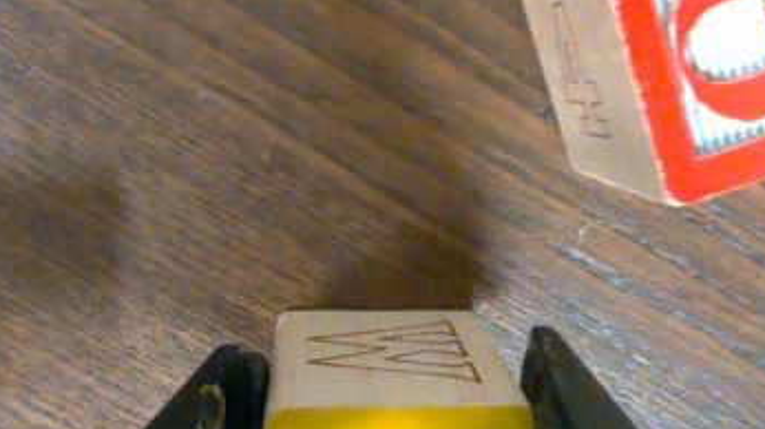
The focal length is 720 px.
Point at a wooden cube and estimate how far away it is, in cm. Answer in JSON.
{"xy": [399, 425], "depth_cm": 7.3}
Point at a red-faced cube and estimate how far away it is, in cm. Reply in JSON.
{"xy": [713, 29], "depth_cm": 8.0}
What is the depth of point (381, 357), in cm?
8.5
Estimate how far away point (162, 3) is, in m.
0.107
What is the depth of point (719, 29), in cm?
8.0
